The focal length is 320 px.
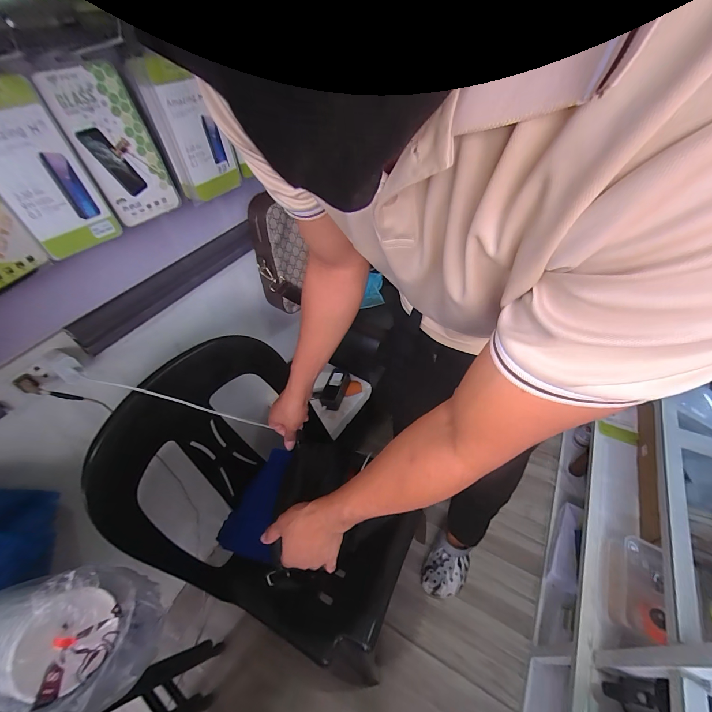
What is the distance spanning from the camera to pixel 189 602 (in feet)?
2.948

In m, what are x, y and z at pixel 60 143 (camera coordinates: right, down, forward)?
(-0.333, -0.239, 0.364)

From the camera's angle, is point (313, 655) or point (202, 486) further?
point (202, 486)

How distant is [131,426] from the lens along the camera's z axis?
0.492 m

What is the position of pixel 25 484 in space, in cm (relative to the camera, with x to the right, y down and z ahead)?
(-50.0, 19.5, 48.8)

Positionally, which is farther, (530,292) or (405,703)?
(405,703)

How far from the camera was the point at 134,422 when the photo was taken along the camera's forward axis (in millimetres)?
495

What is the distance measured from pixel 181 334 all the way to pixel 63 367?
22.8 centimetres

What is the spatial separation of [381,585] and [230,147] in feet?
2.656

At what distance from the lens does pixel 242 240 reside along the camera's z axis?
71.9 centimetres

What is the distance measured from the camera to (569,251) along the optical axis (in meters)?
0.141

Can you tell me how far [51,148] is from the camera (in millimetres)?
358

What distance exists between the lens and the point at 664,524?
0.541 meters

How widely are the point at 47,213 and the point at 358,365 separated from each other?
821 millimetres

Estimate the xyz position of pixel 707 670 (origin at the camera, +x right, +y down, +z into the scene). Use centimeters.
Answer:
(43.1, 38.6, 39.7)

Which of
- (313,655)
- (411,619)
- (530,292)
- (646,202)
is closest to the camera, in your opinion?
(646,202)

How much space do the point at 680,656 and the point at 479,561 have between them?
1.960 ft

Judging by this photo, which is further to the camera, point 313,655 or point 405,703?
point 405,703

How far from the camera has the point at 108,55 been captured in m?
0.370

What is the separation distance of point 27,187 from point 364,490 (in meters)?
0.500

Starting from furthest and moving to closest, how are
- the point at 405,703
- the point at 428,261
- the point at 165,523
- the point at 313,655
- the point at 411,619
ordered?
the point at 411,619 → the point at 405,703 → the point at 165,523 → the point at 313,655 → the point at 428,261

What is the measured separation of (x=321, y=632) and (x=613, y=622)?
0.558m

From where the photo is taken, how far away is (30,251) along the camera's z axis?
37.3 cm
